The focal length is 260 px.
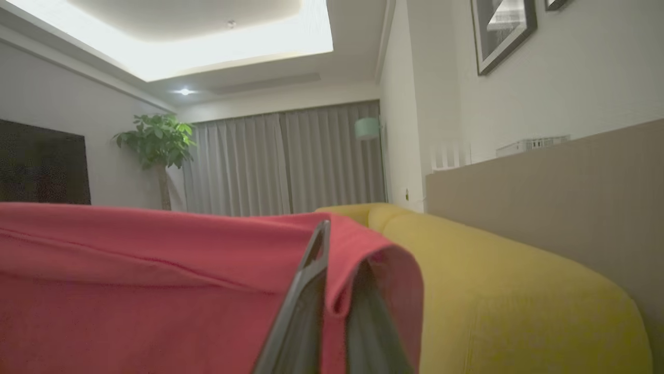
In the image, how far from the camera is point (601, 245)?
44.8 cm

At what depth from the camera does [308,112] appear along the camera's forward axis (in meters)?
3.72

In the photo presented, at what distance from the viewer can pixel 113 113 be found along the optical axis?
276.6 centimetres

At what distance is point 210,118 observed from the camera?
3806 mm

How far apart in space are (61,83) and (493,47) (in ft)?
11.32

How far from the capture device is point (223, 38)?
8.089ft

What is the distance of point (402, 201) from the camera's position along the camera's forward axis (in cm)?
239.9

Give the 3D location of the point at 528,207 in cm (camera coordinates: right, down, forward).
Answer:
(51.1, -0.2, 65.4)

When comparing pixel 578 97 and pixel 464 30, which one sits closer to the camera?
pixel 578 97

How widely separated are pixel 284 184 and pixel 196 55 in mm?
1832

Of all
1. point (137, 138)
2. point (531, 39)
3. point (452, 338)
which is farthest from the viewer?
point (137, 138)

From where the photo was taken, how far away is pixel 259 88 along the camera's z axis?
361.0 cm

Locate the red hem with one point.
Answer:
[156, 269]

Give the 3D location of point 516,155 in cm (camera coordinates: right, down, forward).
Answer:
(50.7, -14.4, 69.0)

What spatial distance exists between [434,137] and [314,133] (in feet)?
7.74

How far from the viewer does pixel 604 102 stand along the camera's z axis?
2.202 ft

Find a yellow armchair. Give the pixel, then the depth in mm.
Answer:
[508,291], 380 mm

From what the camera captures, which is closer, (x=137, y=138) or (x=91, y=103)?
(x=91, y=103)

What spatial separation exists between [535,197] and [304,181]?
327.8 centimetres
